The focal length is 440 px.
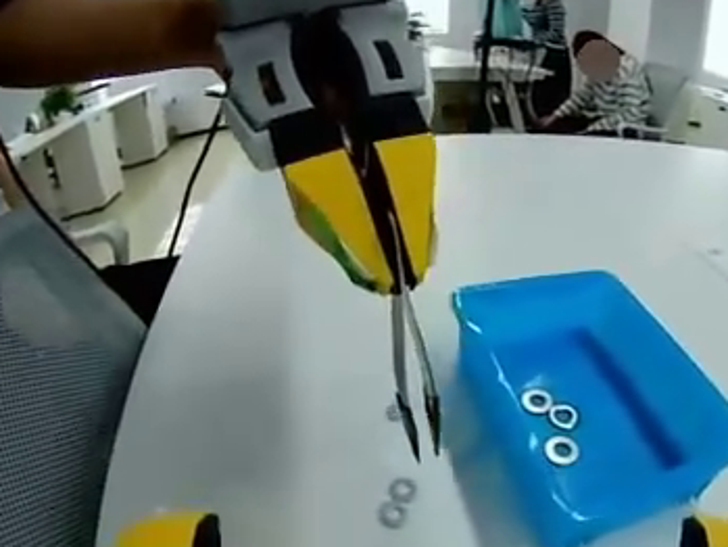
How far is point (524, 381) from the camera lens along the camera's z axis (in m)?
0.267

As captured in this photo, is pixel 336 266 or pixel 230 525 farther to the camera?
pixel 336 266

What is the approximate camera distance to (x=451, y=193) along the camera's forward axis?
550 millimetres

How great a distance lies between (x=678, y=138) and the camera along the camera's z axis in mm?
2801

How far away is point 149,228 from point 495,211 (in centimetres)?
244.2

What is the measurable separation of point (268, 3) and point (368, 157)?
3.34 inches

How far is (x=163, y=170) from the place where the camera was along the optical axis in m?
3.483

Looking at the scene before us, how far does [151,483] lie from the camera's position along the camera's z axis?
225 mm

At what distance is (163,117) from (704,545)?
15.633ft

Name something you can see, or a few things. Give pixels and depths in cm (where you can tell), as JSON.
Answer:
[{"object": "blue container", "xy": [643, 381], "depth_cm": 23.4}, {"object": "tweezers", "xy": [403, 366]}]

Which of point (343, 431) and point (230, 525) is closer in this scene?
point (230, 525)

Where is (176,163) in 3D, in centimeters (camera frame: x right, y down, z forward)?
(-168.6, -98.2, 358.6)

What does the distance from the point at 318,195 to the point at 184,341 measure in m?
0.258

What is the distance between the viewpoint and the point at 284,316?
0.354m

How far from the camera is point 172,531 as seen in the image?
0.088 m

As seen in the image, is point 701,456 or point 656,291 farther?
point 656,291

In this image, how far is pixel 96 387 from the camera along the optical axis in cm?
29.1

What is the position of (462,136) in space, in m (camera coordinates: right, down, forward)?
(0.173, -0.258, 0.782)
